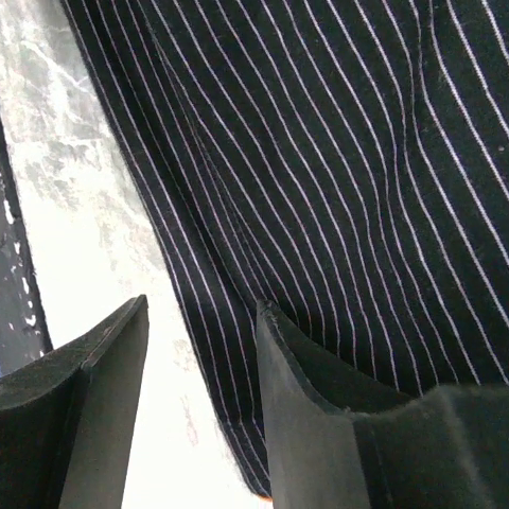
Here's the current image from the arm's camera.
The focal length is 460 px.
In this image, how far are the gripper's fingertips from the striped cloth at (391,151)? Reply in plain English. The distance separating the striped cloth at (391,151) from the fingertips is 74 mm.
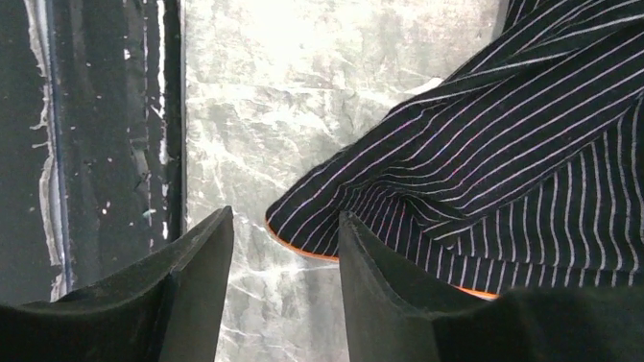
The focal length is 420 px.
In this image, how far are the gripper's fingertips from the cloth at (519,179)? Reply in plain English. The distance separating the cloth at (519,179) from the fingertips is 83 mm.
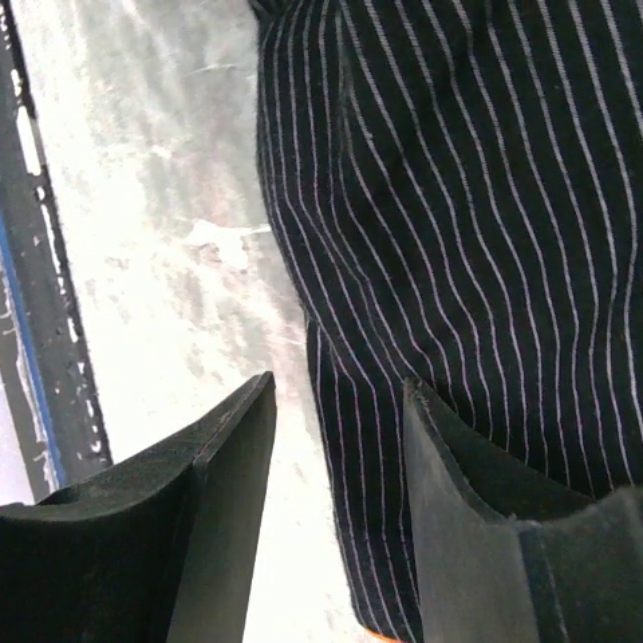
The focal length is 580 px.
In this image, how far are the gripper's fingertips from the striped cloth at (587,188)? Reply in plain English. The distance separating the striped cloth at (587,188) from the fingertips is 76 mm.
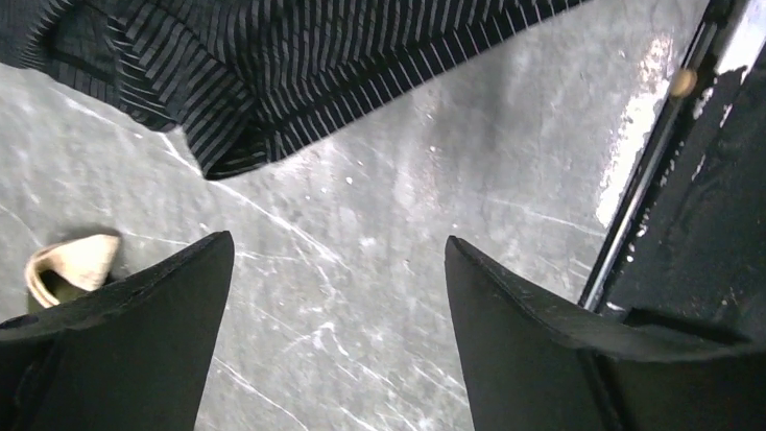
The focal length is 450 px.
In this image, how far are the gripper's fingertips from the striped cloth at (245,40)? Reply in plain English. The distance separating the striped cloth at (245,40) from the fingertips is 107 mm.
